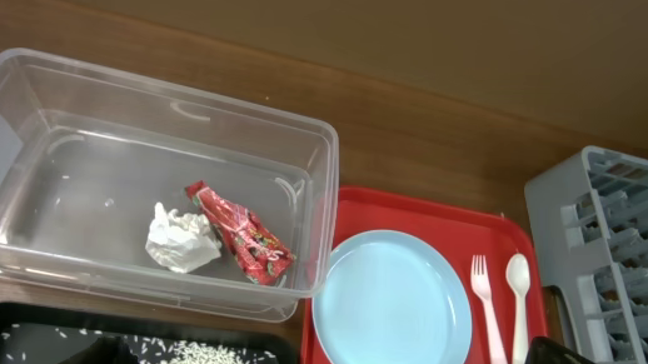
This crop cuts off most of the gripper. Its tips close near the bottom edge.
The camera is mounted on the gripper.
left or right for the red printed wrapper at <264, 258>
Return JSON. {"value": "left"}
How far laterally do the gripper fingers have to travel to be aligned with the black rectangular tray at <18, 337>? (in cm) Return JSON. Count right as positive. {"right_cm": -27.6}
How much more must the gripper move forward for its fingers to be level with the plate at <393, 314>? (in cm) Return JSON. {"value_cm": 29.0}
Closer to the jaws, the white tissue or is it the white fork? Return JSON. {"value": "white tissue"}
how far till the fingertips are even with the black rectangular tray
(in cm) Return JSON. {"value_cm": 19.8}
